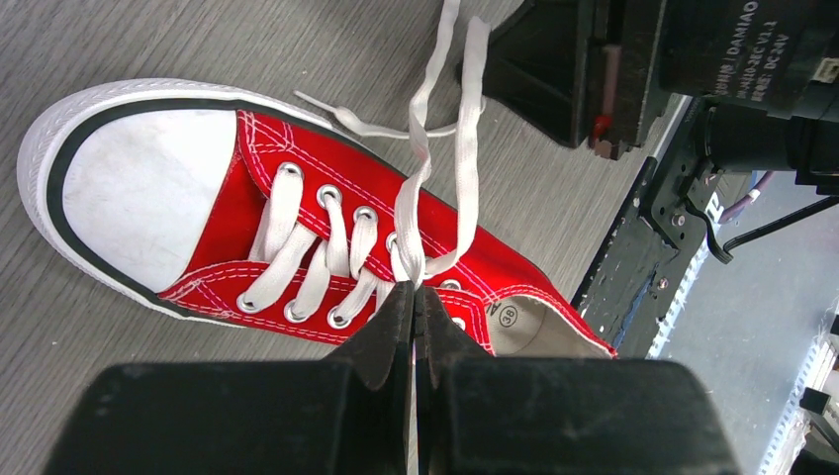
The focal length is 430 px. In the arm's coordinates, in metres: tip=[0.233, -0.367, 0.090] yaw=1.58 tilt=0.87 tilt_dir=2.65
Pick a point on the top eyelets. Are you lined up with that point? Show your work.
Top eyelets: pixel (451, 285)
Going straight down, the gripper lands at: (339, 258)
Error right in the picture ≈ 0.027 m
Error up in the picture ≈ -0.004 m
Picture right, in the arm's axes = (cos(yaw), sin(yaw)) = (cos(1.58), sin(1.58)) = (-0.009, 1.000)
Picture up, in the arm's axes = (-sin(yaw), cos(yaw)) = (-1.000, -0.009)
Move = error right × picture right + error up × picture up = 0.027 × (-0.009, 1.000) + (-0.004) × (-1.000, -0.009) = (0.004, 0.027) m
Goal = tip + move = (0.233, -0.367) + (0.004, 0.027) = (0.237, -0.340) m
Distance to move = √(0.004² + 0.027²) = 0.027 m
Lined up (within 0.02 m)? 0.027 ≥ 0.02, so no
